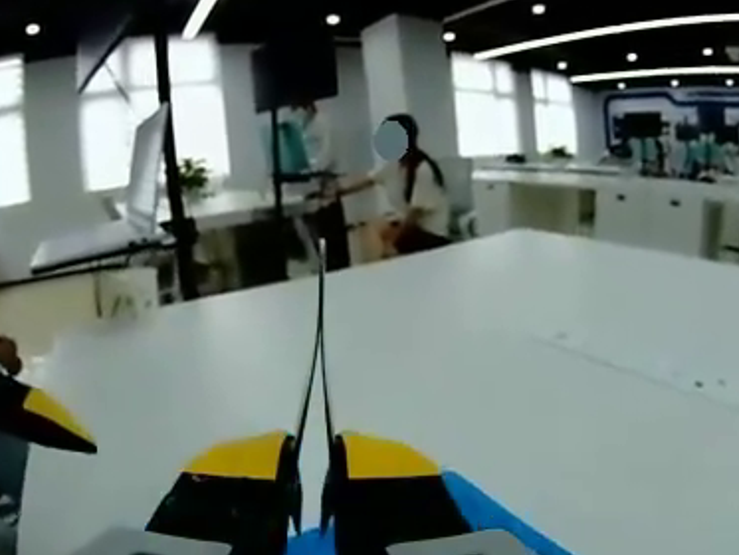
The point at (434, 48) has a depth from the camera of 387 centimeters.
The distance between the camera and the point at (413, 163) comes out to 217 centimeters.
Measured from the camera, the point at (444, 219) is 236 centimeters away.
Going straight from the point at (345, 262) to the point at (444, 219) covers 84 centimeters.
Of the point at (345, 262) and the point at (363, 205), the shallower in depth is the point at (345, 262).
The photo places the point at (179, 70) at a depth of 361 centimeters.
